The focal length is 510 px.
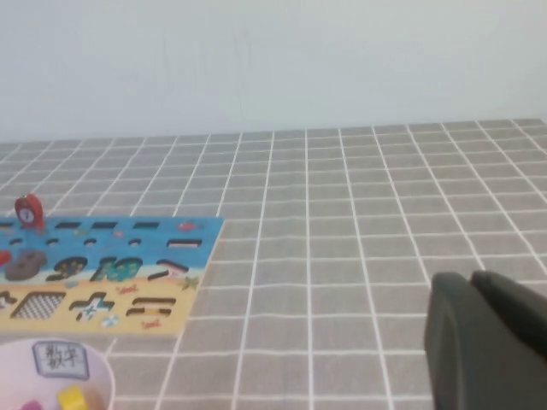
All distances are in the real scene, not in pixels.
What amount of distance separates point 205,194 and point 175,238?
0.103 m

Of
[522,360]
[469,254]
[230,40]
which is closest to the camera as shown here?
[522,360]

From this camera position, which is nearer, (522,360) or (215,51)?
(522,360)

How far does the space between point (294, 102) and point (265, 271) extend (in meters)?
0.346

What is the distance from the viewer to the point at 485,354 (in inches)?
3.09

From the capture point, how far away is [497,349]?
0.263 feet

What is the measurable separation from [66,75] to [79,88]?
0.023 meters

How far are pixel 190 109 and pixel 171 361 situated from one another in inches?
17.67

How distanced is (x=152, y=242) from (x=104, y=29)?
34.3 cm

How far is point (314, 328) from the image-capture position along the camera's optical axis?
0.369m

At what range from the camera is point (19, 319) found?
0.396 m

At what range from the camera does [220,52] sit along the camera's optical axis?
0.683m

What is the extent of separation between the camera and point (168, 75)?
70.2 cm

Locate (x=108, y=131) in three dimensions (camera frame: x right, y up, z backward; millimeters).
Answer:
(-228, 115, -746)

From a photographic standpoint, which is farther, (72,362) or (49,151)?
(49,151)

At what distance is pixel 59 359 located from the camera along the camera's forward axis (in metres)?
0.311

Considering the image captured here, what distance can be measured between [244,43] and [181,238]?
0.315 metres

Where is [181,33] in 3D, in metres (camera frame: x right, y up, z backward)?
(-0.110, 0.230, -0.672)

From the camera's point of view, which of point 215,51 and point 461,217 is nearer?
point 461,217

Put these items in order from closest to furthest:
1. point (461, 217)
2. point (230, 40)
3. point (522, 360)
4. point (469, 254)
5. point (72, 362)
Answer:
point (522, 360), point (72, 362), point (469, 254), point (461, 217), point (230, 40)

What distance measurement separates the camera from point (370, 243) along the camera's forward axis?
1.514 ft

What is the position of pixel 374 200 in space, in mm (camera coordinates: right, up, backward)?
(111, 11, -531)

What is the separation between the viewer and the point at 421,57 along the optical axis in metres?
0.676
